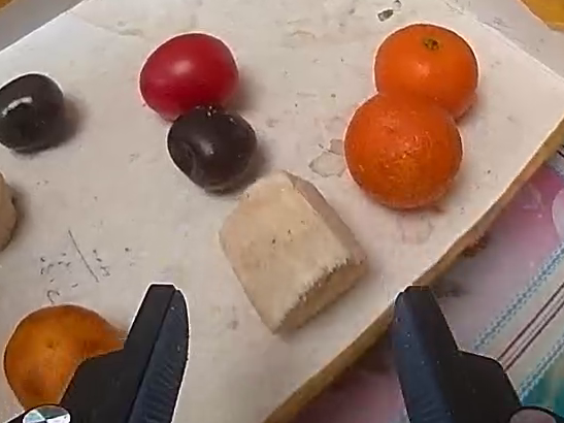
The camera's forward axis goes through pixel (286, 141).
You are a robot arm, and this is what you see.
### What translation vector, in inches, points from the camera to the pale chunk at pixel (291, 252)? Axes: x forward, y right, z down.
[6.1, 0.1, 1.1]

